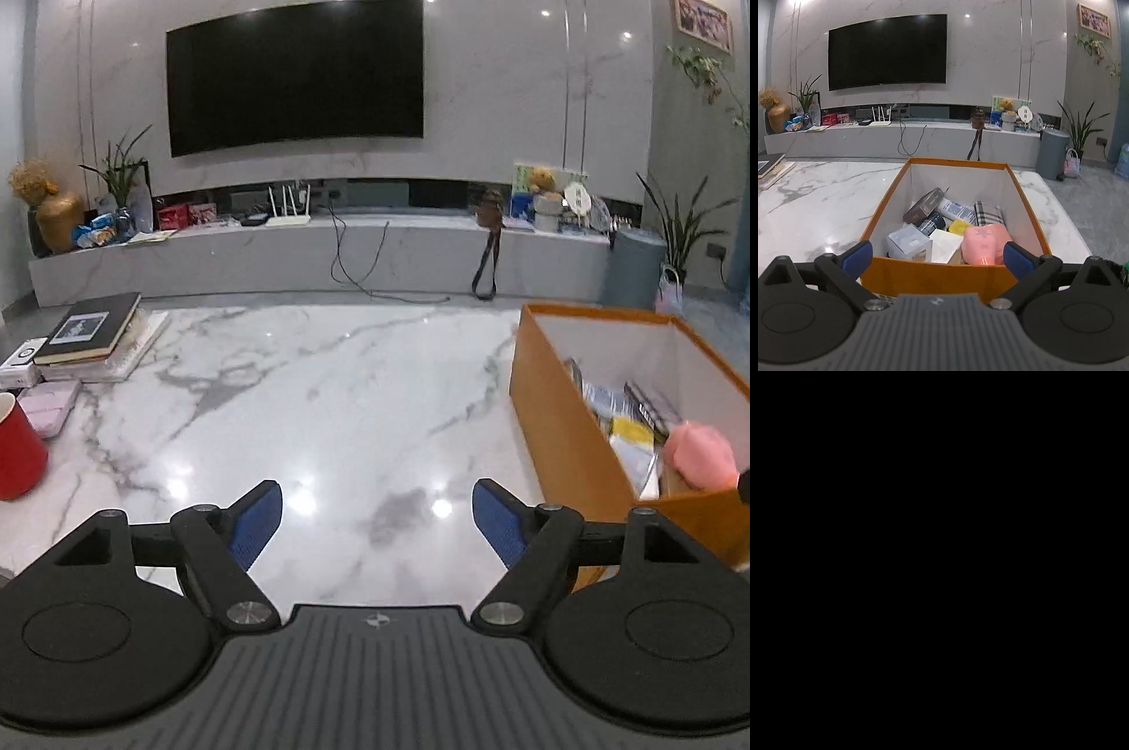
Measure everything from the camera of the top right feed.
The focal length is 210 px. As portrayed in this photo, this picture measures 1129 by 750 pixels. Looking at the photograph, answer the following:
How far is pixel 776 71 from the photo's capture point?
148.5 cm

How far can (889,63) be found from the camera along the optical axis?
146.9 cm

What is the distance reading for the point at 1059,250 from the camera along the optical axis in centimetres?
34.4

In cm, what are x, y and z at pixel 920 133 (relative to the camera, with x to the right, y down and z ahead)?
(-19.5, -45.3, 174.8)

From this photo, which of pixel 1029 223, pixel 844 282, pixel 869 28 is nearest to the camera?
pixel 844 282

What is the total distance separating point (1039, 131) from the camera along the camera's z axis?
174.6cm

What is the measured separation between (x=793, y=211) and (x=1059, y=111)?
6.913 feet

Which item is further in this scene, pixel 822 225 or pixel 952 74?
pixel 952 74

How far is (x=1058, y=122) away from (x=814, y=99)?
2.416 metres

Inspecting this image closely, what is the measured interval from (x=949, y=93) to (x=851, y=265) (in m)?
1.794

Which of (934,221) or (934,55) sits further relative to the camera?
(934,55)

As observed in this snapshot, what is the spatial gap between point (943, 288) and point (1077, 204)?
57.32 inches

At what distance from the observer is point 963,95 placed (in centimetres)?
167.2

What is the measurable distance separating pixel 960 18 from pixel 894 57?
2.243 ft

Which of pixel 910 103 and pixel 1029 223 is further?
pixel 910 103

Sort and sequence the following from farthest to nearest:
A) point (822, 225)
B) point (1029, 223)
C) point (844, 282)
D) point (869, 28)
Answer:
point (869, 28), point (822, 225), point (1029, 223), point (844, 282)

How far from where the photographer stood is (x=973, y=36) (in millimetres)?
1416

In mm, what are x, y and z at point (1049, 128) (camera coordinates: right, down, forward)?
(949, -510, 1616)

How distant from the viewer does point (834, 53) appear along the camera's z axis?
1399 millimetres

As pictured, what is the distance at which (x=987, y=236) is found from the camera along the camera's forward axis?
266 mm

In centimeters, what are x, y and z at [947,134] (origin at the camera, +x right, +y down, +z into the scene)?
(3.3, -44.2, 173.6)

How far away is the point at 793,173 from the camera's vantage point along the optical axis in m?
0.600

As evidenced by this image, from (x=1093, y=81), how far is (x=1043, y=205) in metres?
2.056
